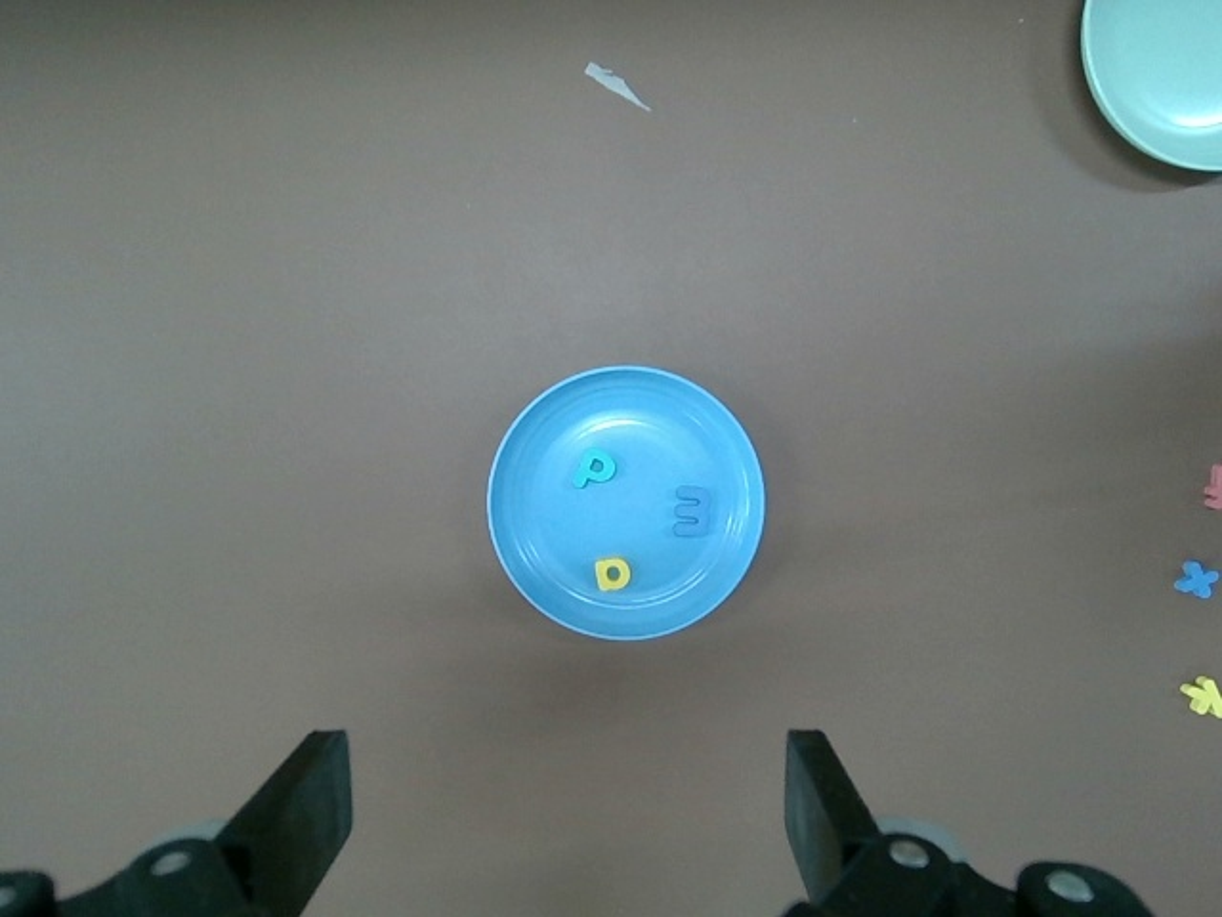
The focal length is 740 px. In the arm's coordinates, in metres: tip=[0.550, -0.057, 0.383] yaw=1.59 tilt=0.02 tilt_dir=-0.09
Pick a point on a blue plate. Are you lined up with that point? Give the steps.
Blue plate: at (625, 482)
Spot straight below the gripper: (604, 493)
Error right in the image ≈ 0.015 m
Error up in the image ≈ 0.009 m
Image right, in the arm's axes = (cos(yaw), sin(yaw)) = (cos(1.59), sin(1.59)) = (-0.019, 1.000)
Image up, in the arm's axes = (-sin(yaw), cos(yaw)) = (-1.000, -0.019)
Move = error right * image right + error up * image up = 0.015 * (-0.019, 1.000) + 0.009 * (-1.000, -0.019) = (-0.009, 0.015) m
New position = tip + move = (0.550, -0.057) + (-0.009, 0.015) = (0.541, -0.042) m
Distance to move = sqrt((-0.009)^2 + 0.015^2) = 0.017 m
Lined up (within 0.02 m)? 0.017 < 0.02, so yes
